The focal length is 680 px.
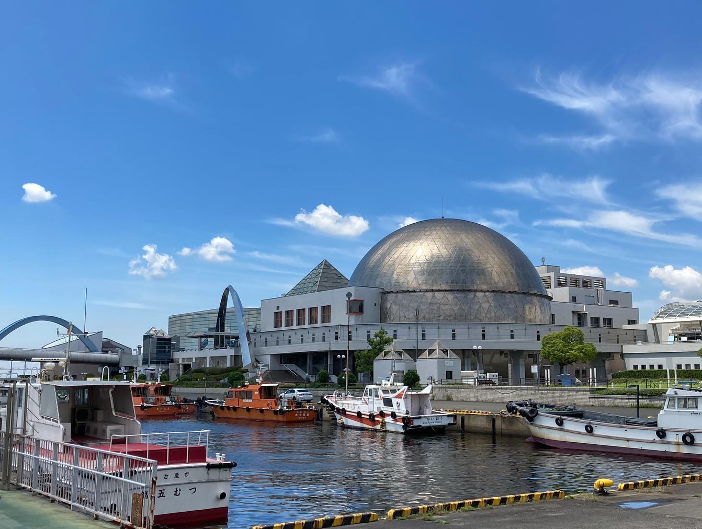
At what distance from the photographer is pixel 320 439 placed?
45.2m

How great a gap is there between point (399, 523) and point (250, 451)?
24.3m

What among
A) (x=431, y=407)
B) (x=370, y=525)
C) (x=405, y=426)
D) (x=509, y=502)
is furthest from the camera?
(x=431, y=407)

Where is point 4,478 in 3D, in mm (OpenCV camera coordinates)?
(-8145, 5036, 15977)

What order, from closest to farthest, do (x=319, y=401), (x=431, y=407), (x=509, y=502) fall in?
(x=509, y=502)
(x=431, y=407)
(x=319, y=401)

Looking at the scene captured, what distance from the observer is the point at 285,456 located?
35965 millimetres

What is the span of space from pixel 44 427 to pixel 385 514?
10525 mm

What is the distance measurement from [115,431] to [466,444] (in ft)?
87.4

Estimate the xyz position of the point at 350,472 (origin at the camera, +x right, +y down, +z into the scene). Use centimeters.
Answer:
(-1, 930, 3016)

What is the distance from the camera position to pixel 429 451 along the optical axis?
3894cm

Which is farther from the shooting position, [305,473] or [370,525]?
[305,473]

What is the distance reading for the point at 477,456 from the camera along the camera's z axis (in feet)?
119

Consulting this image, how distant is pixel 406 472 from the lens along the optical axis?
3033cm

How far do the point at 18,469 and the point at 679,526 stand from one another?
15.0 meters

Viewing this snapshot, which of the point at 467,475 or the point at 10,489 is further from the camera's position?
the point at 467,475

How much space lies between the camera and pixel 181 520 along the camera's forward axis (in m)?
17.3

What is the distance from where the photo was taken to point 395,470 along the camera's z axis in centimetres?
3111

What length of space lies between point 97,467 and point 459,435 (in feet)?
122

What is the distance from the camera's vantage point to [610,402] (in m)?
51.2

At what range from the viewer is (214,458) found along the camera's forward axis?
63.1 ft

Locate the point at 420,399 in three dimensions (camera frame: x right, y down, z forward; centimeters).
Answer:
(526, 1027, 5132)

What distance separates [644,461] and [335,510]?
19203 mm

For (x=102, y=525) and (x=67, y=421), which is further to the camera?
(x=67, y=421)
